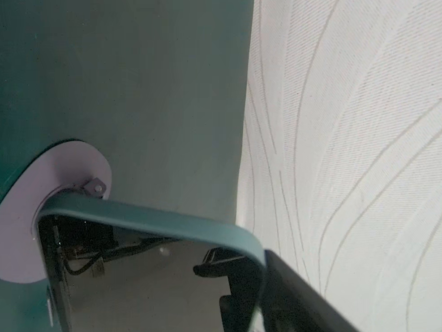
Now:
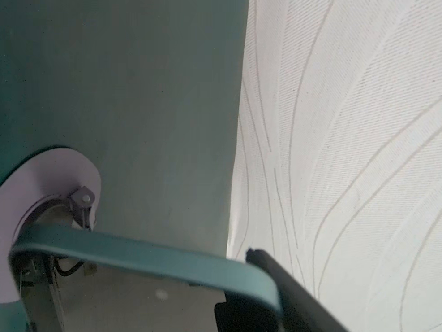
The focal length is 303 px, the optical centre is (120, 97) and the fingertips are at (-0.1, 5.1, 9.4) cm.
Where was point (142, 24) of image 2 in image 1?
[151, 28]
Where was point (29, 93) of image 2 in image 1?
[49, 90]
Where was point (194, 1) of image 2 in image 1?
[200, 7]
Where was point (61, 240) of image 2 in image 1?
[78, 206]
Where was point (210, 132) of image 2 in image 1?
[216, 133]
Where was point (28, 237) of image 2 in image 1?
[50, 205]
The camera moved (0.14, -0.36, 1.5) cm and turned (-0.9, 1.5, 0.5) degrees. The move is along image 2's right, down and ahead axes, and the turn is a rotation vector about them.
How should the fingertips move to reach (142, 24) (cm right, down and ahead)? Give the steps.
Same point in image 1: (151, 28)
Lens distortion: small
Without the rotation = (151, 28) rotated by (0.9, -1.5, -0.5) degrees = (142, 23)
Shift in y = 23 - 24 = -1 px, too small to triangulate
Depth ≈ 18.3 cm
Right of the camera ≈ 1.3 cm
Down from the camera ≈ -4.1 cm
From the fingertips = (right, down, depth) - fingertips = (1.3, -4.1, 18.3) - (-0.1, 5.1, 9.4) = (1.4, -9.2, 8.9) cm
Between the fingers? no
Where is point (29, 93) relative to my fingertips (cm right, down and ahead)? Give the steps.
Same point in image 1: (49, 90)
Lens distortion: small, but non-square pixels can throw off triangulation
Depth ≈ 13.5 cm
Right of the camera = (x - centre x) × depth / focal length = (29 - 120) × 13.5 / 303 = -4.1 cm
Down from the camera = (y - centre y) × depth / focal length = (93 - 97) × 13.5 / 303 = -0.2 cm
From the fingertips = (right, down, depth) - fingertips = (-4.1, -0.2, 13.5) - (-0.1, 5.1, 9.4) = (-4.0, -5.3, 4.1) cm
Between the fingers? no
